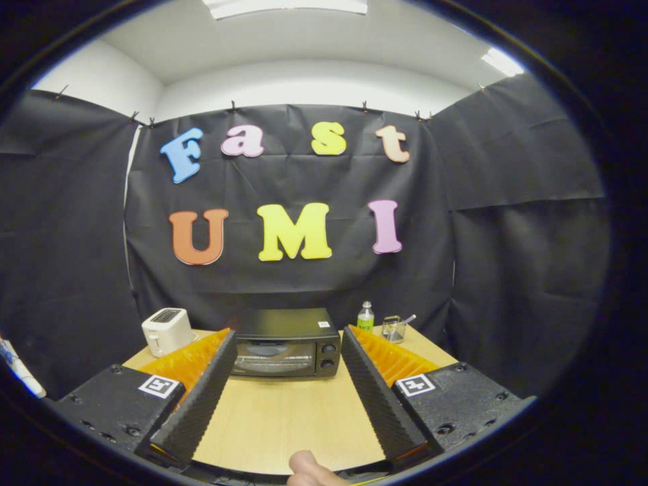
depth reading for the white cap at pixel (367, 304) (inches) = 29
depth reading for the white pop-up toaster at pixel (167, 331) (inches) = 20
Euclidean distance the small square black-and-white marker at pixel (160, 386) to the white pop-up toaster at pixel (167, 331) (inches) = 27
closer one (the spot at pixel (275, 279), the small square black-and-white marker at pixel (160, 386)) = small square black-and-white marker at pixel (160, 386)
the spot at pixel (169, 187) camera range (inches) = 38
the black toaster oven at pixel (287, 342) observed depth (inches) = 20
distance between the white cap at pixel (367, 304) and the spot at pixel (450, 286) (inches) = 27
